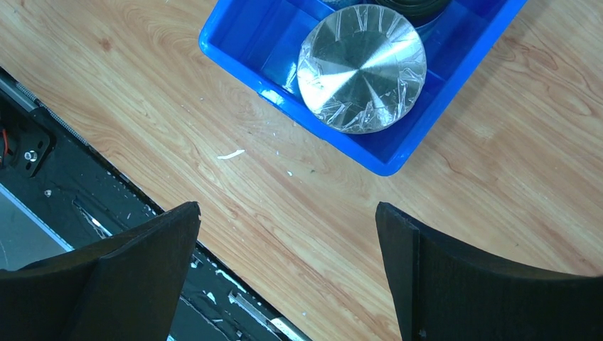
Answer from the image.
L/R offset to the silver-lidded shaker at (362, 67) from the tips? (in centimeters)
4.0 centimeters to the right.
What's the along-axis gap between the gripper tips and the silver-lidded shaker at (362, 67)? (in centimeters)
The silver-lidded shaker at (362, 67): 6.5 centimeters.
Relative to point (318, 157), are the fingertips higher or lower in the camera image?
In the camera image, the fingertips appear lower than point (318, 157).
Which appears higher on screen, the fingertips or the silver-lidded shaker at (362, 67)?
In the 2D image, the silver-lidded shaker at (362, 67) appears higher than the fingertips.
